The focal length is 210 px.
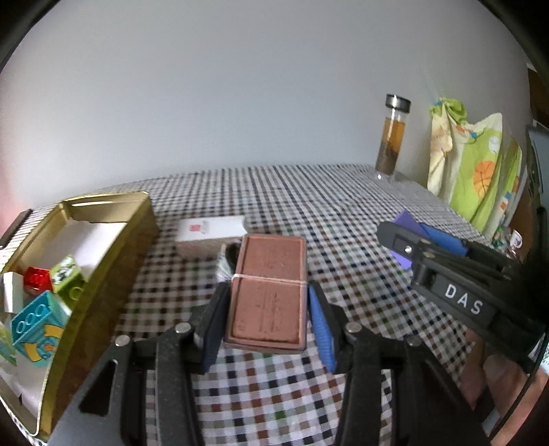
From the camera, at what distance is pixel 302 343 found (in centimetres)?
9.3

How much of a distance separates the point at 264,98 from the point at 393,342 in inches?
17.12

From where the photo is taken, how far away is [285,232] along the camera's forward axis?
9.98 inches

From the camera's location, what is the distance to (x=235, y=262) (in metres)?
0.161

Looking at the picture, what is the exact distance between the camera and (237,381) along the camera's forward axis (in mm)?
115

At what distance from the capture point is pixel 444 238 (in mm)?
128

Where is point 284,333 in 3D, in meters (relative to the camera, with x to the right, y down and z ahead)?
(0.008, 0.050, 0.096)

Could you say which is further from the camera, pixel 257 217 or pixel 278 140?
pixel 278 140

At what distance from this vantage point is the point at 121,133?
0.315 metres

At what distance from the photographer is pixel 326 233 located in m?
0.254

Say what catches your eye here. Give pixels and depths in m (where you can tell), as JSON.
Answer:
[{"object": "red brick", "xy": [35, 280]}, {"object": "brown box", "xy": [269, 292], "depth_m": 0.110}, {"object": "white carton", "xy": [211, 230], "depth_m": 0.207}, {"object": "teal brick", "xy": [37, 319]}, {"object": "green brick", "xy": [67, 274]}]

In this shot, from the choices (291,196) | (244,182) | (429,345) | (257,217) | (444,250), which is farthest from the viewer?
(244,182)

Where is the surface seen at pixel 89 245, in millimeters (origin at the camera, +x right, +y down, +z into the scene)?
(-234, 15, 199)

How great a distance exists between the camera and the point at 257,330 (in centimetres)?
9.6

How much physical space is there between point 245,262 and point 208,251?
3.75 inches

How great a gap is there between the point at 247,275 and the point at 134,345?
7.2 centimetres

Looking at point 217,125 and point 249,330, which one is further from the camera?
point 217,125

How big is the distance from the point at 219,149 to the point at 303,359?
399mm
